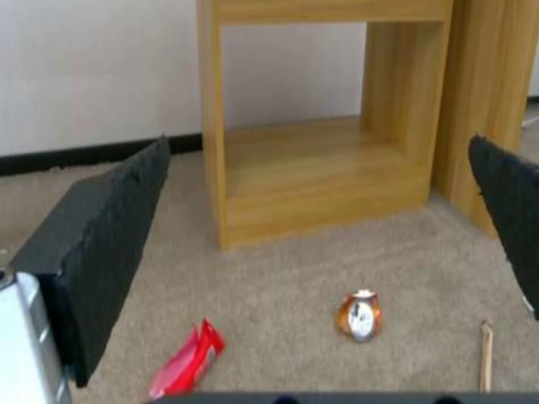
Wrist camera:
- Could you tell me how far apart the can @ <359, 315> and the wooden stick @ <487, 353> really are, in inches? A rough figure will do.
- ~9 inches
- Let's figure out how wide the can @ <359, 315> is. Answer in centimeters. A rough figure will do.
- About 8 centimeters.
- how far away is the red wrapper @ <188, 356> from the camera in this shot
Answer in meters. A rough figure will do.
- The red wrapper @ <188, 356> sits about 0.59 meters away.
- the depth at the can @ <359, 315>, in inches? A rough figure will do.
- Around 27 inches.
